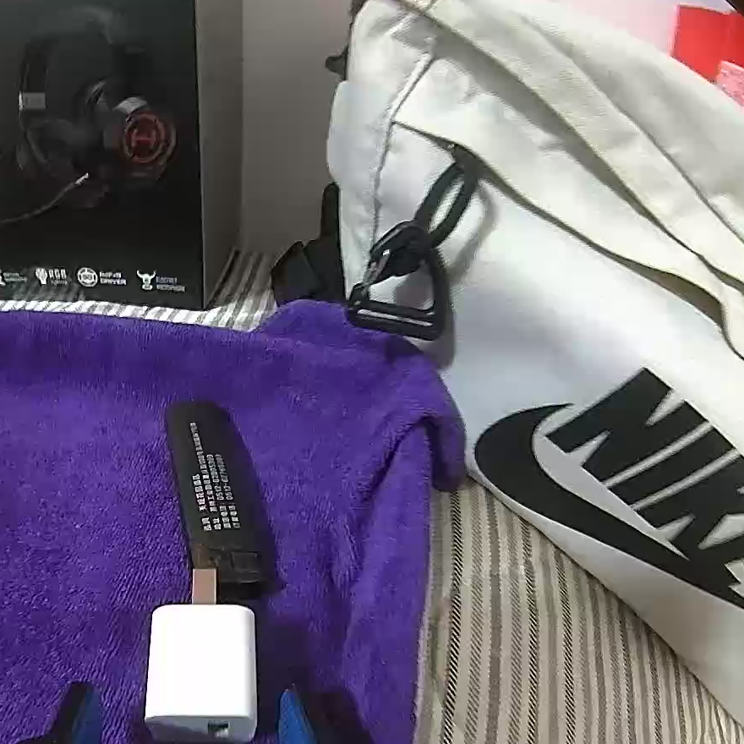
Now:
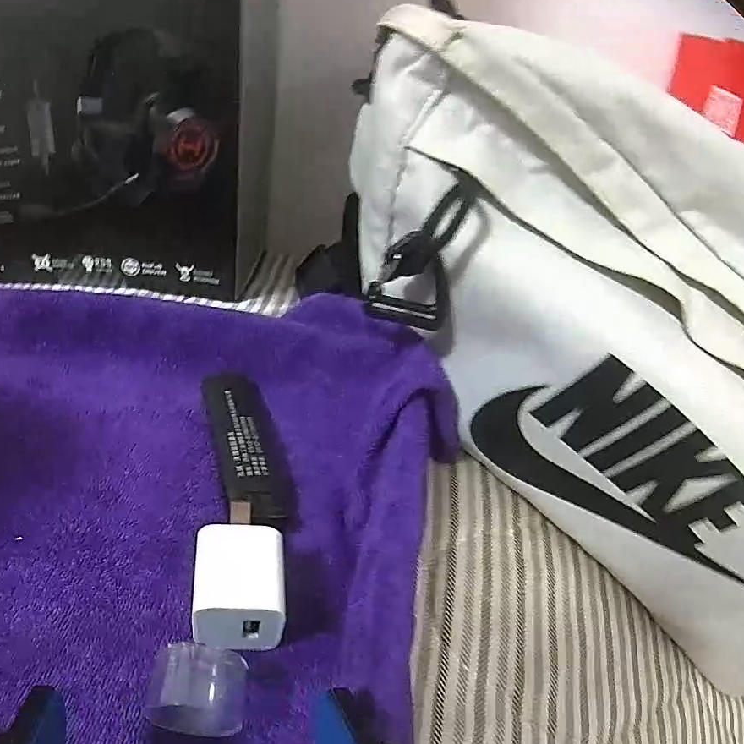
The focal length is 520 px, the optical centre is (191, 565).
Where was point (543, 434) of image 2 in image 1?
[562, 462]
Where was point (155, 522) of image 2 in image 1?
[109, 587]
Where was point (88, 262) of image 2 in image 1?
[42, 274]
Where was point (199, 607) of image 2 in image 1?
[154, 714]
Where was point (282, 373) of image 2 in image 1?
[258, 397]
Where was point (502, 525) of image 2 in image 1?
[512, 562]
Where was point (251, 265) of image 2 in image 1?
[222, 267]
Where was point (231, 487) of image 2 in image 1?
[196, 545]
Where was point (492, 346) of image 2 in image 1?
[500, 356]
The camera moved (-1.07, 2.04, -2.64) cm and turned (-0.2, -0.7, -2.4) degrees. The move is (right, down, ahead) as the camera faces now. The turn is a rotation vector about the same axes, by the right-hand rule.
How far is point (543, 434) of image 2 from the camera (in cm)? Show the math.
Match in image 1: (562, 462)
Lens distortion: too large to triangulate
Depth by eye ≈ 15.6 cm
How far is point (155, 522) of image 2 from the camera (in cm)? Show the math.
Match in image 1: (109, 587)
Lens distortion: small
Without the rotation = (109, 587) rotated by (0.2, 0.7, 2.4) degrees = (115, 582)
Parallax in y = 582 − 522 = 60 px
Pixels from centre = 582 − 565 = 17 px
Depth = (focal length × move down − pixels from centre × move ahead) / parallax = (520 × 2.04 − 17 × (-2.64)) / 60 = (1060.8 − (-44.88)) / 60 = 1105.68 / 60 = 18.4 cm
